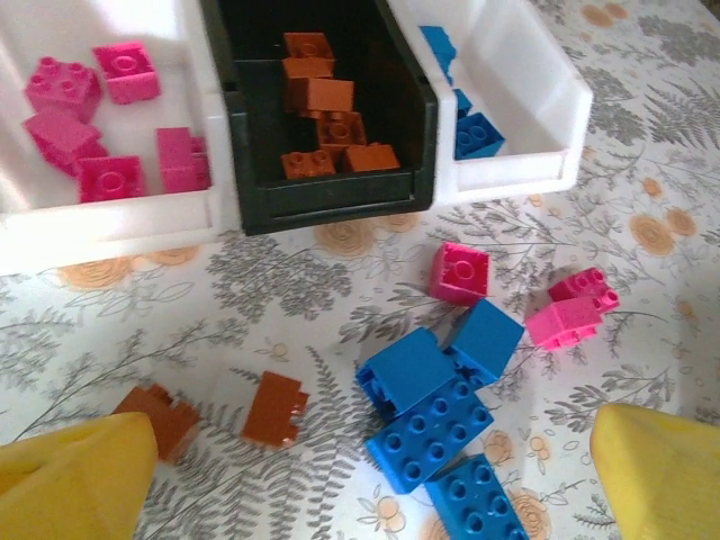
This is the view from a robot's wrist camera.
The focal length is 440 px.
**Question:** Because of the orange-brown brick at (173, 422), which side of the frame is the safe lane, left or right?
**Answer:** Right

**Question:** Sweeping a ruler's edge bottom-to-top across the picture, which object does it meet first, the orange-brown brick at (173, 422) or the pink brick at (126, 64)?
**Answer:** The orange-brown brick

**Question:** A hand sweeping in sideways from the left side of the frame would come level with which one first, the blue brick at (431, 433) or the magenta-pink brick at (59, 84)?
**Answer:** The magenta-pink brick

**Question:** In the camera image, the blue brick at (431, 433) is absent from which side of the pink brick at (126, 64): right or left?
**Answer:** Left

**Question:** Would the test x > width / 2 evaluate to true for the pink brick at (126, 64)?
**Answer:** No

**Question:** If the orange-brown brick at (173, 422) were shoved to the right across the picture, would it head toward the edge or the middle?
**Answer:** The middle

